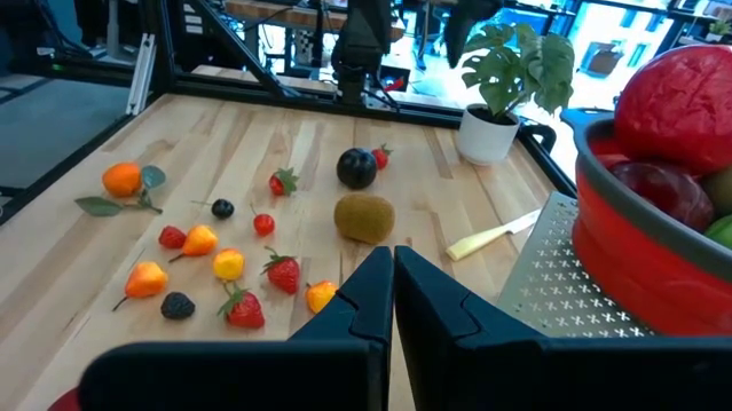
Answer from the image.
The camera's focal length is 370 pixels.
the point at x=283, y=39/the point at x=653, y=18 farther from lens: The point at x=653, y=18.
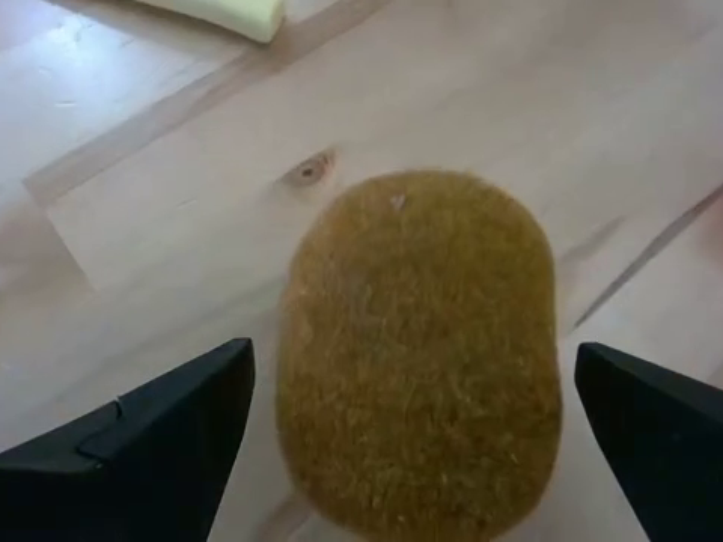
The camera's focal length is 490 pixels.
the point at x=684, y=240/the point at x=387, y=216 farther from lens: The point at x=684, y=240.
